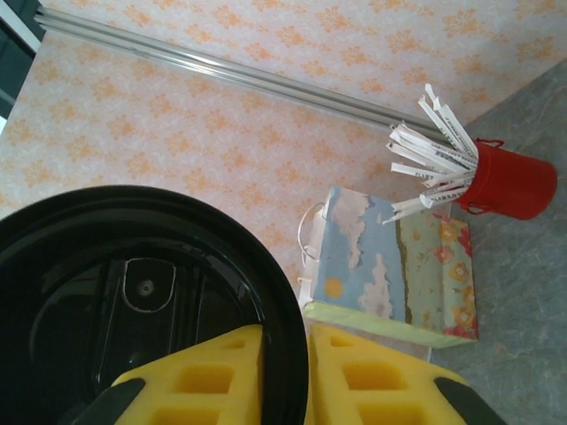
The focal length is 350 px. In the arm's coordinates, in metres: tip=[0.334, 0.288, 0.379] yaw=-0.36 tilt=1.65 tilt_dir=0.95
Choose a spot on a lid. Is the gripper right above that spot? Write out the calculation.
Lid: at (120, 276)
Spot straight below the gripper: (288, 339)
Gap right in the image ≈ 0.000 m
Gap up in the image ≈ 0.009 m
Image right, in the arm's axes = (cos(yaw), sin(yaw)) = (cos(-0.36), sin(-0.36)) = (0.936, -0.352)
Image up, in the arm's axes = (-sin(yaw), cos(yaw)) = (0.352, 0.936)
Move = gap right × image right + gap up × image up = 0.000 × (0.936, -0.352) + 0.009 × (0.352, 0.936) = (0.003, 0.008) m
Target = tip + move = (0.334, 0.288) + (0.003, 0.008) = (0.337, 0.296) m
Length of the move = √(0.003² + 0.008²) = 0.009 m
Lined up (within 0.02 m)? 0.009 < 0.02, so yes
